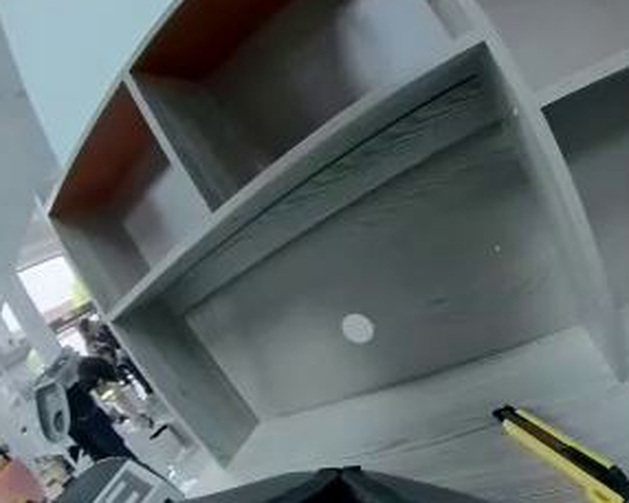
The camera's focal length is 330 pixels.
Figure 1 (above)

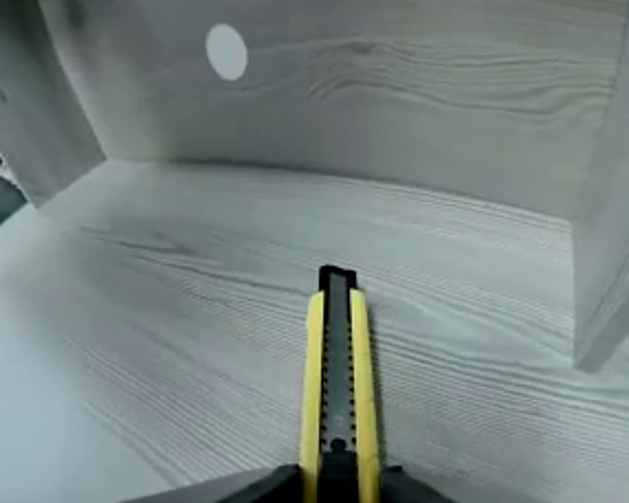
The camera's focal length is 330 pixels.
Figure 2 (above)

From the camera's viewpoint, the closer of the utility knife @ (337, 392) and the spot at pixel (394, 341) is the utility knife @ (337, 392).
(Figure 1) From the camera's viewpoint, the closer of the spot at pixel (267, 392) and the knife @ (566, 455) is the knife @ (566, 455).
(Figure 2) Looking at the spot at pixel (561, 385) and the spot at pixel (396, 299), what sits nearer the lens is the spot at pixel (561, 385).
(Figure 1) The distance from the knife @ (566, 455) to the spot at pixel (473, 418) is 12.9 centimetres.
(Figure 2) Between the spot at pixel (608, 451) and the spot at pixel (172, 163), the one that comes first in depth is the spot at pixel (608, 451).
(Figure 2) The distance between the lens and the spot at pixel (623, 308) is 9.7 centimetres.
